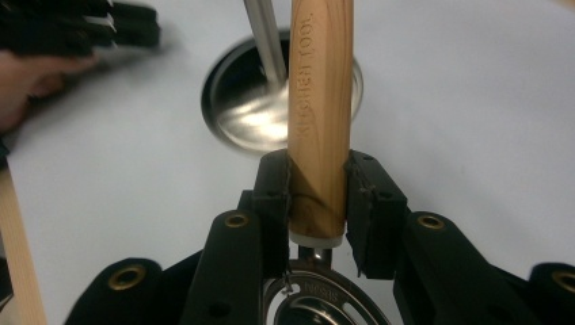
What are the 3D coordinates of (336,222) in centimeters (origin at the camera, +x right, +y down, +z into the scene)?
(1.6, 2.0, 9.5)

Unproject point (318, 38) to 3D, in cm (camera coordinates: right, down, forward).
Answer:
(1.0, -3.9, 9.4)

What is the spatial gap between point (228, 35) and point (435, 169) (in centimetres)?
24.2

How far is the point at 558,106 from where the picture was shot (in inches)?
8.94

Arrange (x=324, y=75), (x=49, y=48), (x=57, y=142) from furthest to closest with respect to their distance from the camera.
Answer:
(x=57, y=142)
(x=49, y=48)
(x=324, y=75)

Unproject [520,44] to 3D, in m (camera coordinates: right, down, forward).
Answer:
(0.205, -0.104, 0.258)

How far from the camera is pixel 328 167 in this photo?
3.72 inches

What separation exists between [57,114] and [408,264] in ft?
1.157

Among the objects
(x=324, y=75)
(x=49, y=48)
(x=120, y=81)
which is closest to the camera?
(x=324, y=75)

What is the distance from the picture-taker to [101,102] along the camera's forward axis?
29.5 centimetres

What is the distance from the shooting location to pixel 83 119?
28.8cm

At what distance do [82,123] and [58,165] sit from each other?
0.046 metres

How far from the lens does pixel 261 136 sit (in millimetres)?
248

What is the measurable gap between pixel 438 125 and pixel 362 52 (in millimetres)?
100

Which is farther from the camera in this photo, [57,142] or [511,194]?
[57,142]

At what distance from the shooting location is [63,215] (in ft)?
0.796

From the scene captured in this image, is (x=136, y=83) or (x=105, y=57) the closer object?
(x=136, y=83)

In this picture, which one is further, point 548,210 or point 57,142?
point 57,142

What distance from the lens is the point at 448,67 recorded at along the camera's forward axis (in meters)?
0.257

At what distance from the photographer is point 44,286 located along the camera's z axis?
218 mm

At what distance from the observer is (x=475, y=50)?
0.856 ft

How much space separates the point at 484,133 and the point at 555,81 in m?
0.078

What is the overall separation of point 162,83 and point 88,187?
0.119 m
